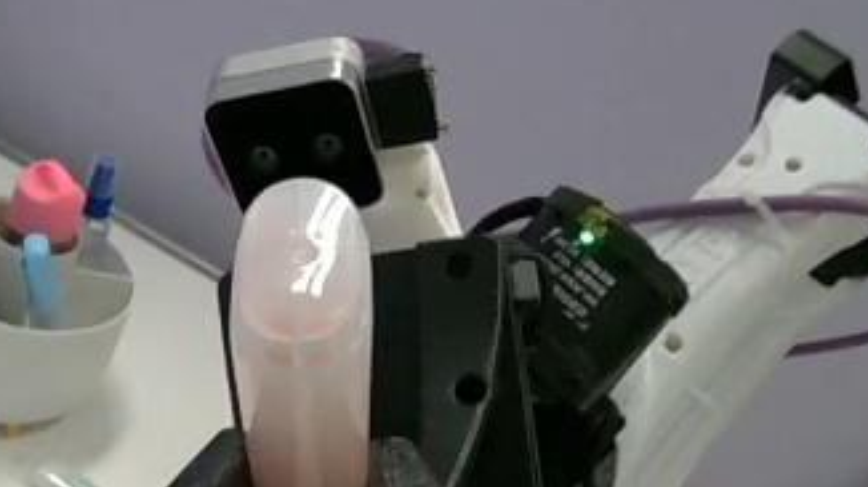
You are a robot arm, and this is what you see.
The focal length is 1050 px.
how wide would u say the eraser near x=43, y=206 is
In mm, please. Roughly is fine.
about 42 mm
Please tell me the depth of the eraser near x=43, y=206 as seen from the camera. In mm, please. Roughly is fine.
about 623 mm
